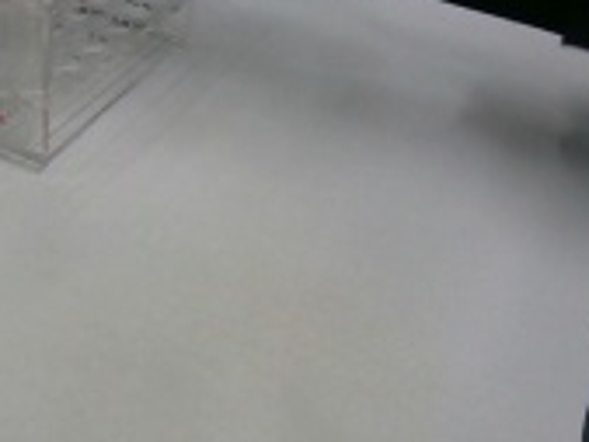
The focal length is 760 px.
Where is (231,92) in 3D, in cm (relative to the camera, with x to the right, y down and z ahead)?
(-3.5, -6.8, 40.8)

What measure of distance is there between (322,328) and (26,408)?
11.1cm

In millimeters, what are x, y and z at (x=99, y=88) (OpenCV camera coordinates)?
(-95, -65, 365)

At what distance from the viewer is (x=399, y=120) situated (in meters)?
0.417

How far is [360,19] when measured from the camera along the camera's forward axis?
51.7cm

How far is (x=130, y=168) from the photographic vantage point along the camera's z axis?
1.098ft

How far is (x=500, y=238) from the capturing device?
0.351 meters

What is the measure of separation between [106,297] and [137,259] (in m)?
0.026

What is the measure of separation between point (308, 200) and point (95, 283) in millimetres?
111

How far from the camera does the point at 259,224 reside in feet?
1.059

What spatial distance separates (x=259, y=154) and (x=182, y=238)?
0.077m

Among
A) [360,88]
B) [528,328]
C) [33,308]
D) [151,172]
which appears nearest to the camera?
[33,308]

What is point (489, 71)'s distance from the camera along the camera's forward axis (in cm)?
48.6

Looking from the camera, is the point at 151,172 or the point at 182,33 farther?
the point at 182,33

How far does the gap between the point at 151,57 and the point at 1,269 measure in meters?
0.189

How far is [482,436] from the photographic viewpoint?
0.257 m

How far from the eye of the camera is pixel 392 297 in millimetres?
303

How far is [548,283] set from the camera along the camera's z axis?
0.331 m

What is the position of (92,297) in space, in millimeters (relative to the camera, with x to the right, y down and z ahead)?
(-73, 28, 266)

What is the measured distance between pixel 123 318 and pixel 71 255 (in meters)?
0.038

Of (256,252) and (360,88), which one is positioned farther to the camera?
(360,88)

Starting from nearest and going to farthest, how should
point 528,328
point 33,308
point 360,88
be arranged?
point 33,308
point 528,328
point 360,88
